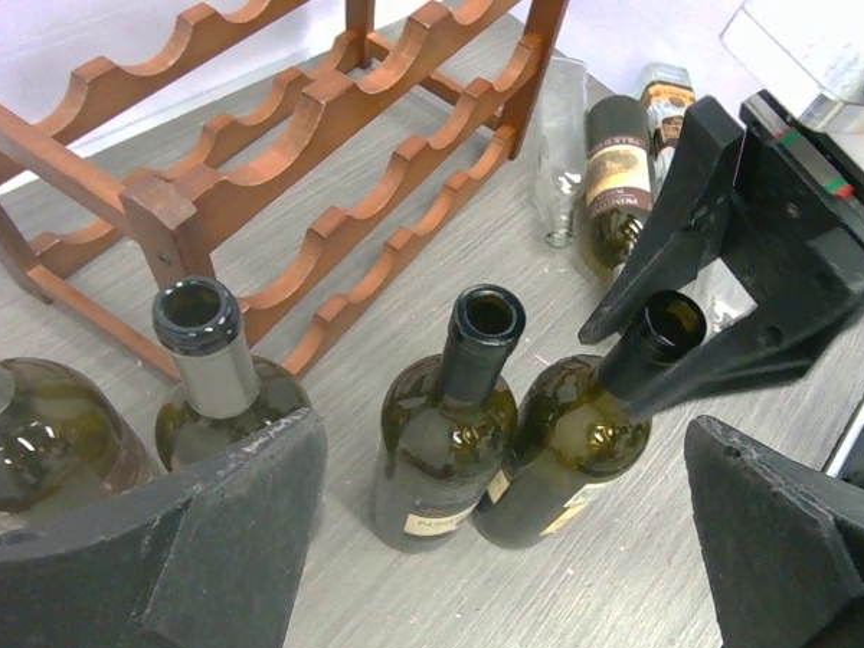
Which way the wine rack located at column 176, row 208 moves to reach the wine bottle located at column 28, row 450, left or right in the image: left.
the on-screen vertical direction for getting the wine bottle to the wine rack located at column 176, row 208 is up
